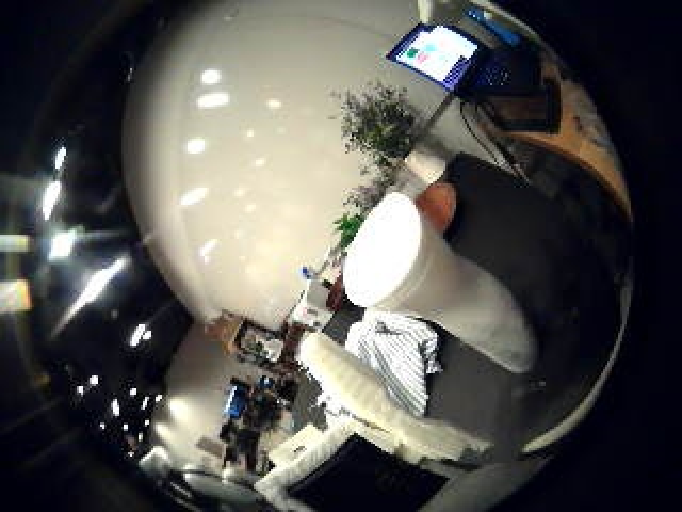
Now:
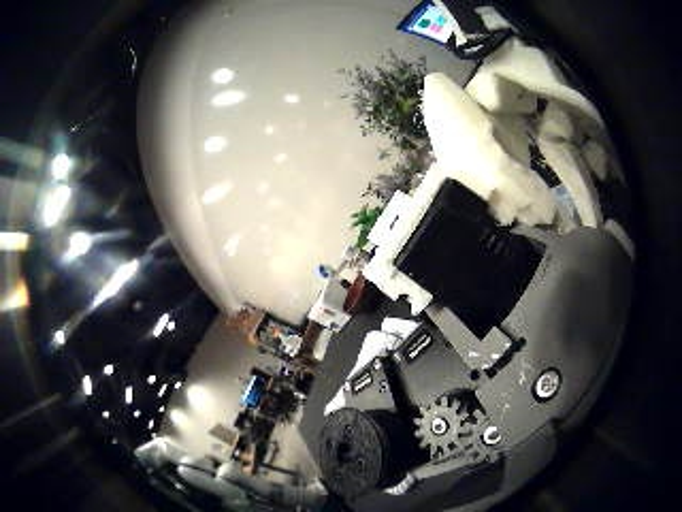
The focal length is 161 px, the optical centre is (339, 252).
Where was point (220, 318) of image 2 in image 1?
[196, 328]
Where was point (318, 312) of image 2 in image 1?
[302, 312]
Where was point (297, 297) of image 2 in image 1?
[275, 302]
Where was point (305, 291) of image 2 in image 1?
[283, 296]
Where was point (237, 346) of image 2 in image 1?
[215, 357]
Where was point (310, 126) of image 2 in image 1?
[295, 138]
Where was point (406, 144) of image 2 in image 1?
[383, 161]
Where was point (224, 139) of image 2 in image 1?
[207, 141]
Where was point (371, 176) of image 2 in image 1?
[352, 187]
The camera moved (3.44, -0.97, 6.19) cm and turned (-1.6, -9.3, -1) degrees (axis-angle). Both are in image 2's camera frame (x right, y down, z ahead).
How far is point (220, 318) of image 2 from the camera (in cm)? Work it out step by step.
Same point in image 1: (196, 328)
Lens distortion: too large to triangulate
Depth by eye ≈ 474.9 cm
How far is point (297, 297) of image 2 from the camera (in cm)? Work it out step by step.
Same point in image 1: (275, 302)
Lens distortion: small
With the camera's turn undone = (275, 302) rotated by (1.6, 9.3, 1) degrees = (303, 294)
Parallax in x = 303 - 297 = 6 px, too small to triangulate
Depth by eye ≈ 154.9 cm
